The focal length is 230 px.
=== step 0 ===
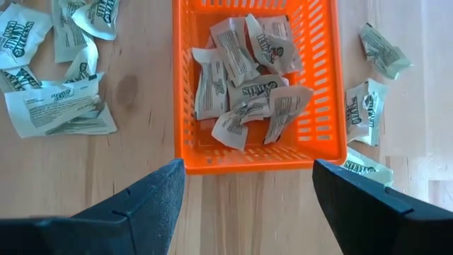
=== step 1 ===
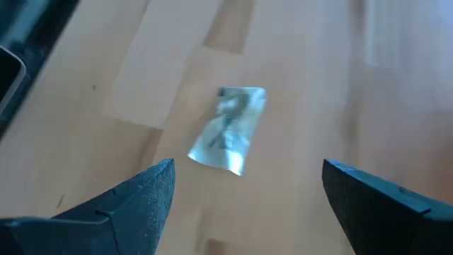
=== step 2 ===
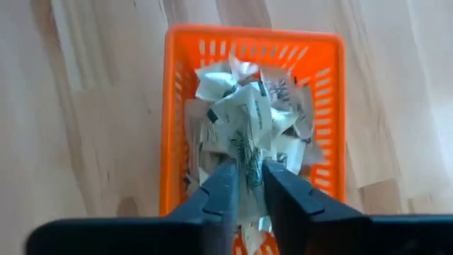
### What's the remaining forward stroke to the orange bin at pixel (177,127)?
46 mm in the pointing direction.

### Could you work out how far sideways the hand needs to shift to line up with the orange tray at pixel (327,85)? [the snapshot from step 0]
My estimate is 61 mm right.

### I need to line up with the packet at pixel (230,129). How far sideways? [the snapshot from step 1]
Best guess: 10 mm left.

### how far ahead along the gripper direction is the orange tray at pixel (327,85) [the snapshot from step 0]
The orange tray at pixel (327,85): 72 mm.

